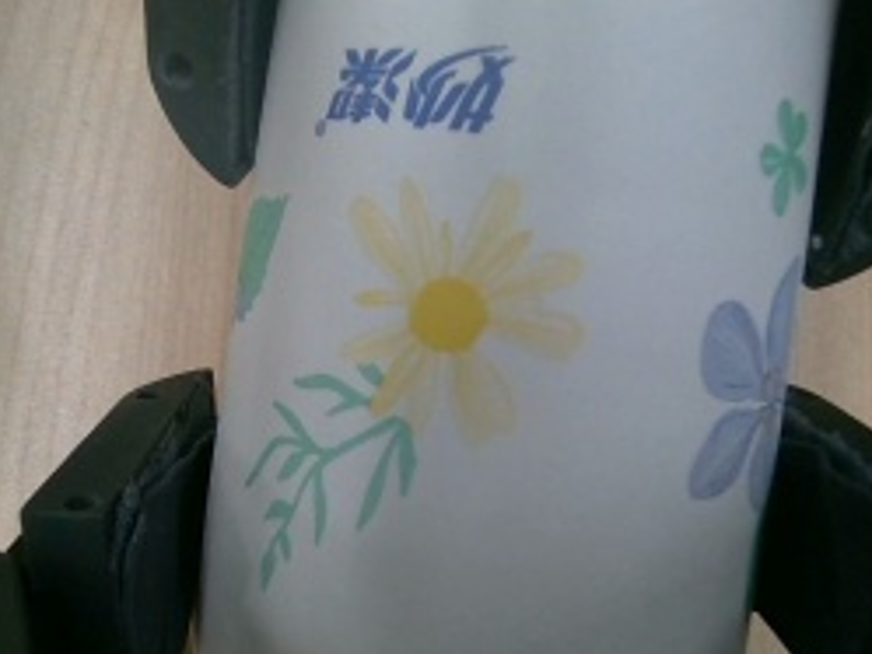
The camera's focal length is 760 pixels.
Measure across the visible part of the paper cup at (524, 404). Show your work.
Physical size: about 4.7 cm
Edges: (227, 369), (777, 434)
Size in the image = sqrt((777 - 227)^2 + (434 - 369)^2) = 554 px
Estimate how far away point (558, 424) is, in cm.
5.6
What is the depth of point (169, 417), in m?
0.078
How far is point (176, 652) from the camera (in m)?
0.073
